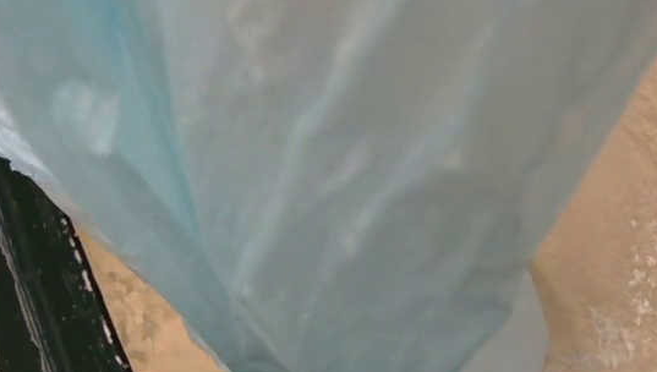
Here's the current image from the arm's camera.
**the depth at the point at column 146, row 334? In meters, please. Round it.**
0.39 meters.

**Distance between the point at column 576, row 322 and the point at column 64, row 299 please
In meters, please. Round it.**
0.37 meters.

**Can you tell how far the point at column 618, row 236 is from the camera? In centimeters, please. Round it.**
26 centimeters.

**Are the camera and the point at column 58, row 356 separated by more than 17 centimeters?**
Yep.

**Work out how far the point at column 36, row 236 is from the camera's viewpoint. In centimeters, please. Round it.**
45 centimeters.

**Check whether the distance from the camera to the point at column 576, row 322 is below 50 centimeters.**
Yep.

